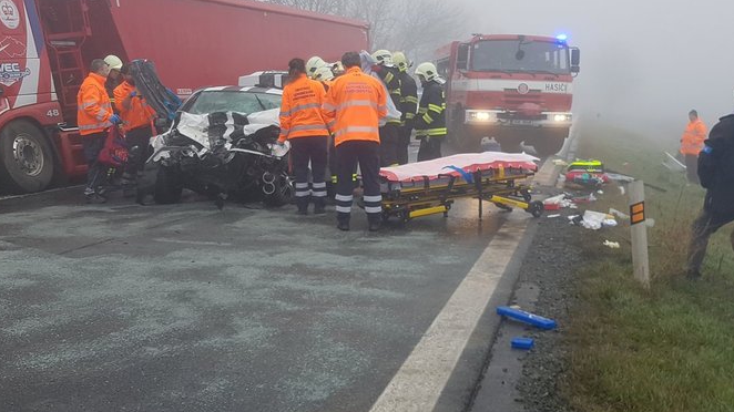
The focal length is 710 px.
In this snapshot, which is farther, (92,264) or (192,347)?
(92,264)

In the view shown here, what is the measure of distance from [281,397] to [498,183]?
488cm

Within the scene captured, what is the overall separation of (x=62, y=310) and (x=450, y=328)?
2.48 meters

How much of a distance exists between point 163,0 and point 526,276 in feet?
28.7

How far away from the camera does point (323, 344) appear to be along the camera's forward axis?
13.6 feet

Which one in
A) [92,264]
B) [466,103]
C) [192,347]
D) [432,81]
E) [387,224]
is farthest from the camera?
[466,103]

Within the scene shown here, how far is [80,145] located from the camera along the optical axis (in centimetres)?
1068

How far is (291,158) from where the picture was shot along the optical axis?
30.3 ft

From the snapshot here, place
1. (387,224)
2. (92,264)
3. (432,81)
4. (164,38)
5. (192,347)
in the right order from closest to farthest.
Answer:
(192,347) < (92,264) < (387,224) < (432,81) < (164,38)

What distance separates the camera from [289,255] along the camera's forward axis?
6372mm

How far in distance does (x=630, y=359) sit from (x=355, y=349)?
153 centimetres

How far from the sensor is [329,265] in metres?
6.01

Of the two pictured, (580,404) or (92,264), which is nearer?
(580,404)

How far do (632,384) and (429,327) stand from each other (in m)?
1.34

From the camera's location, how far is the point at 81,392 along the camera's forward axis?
3559 millimetres

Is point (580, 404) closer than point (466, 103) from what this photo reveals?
Yes

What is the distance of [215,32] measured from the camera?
43.6 feet

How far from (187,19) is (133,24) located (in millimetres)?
1393

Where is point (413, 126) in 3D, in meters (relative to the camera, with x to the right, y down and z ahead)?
(0.66, -1.13, 10.09)

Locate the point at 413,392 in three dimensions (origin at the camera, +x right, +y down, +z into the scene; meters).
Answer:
(0.23, 0.92, 3.53)

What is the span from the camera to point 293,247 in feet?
22.0

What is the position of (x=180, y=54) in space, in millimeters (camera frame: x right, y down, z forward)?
(-3182, -2597, 12372)

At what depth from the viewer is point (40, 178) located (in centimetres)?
1030
